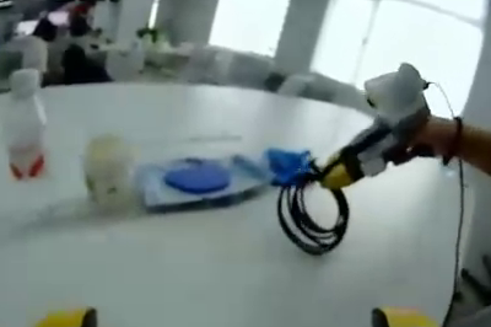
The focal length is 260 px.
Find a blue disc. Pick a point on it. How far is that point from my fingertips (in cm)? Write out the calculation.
Where the fingertips would meet: at (228, 302), depth ≈ 12.4 cm
Blue disc: at (199, 177), depth ≈ 39.7 cm
Ahead = object depth − fingertip depth = 39.7 − 12.4 = 27.3 cm
Right of the fingertips ≈ -4.9 cm
Down from the fingertips ≈ -8.6 cm
Total distance = √(ahead² + right² + down²) = √(27.3² + (-4.9)² + (-8.6)²) = 29.0 cm
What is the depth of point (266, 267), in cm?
29.0
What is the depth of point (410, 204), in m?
0.556
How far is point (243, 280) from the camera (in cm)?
26.7
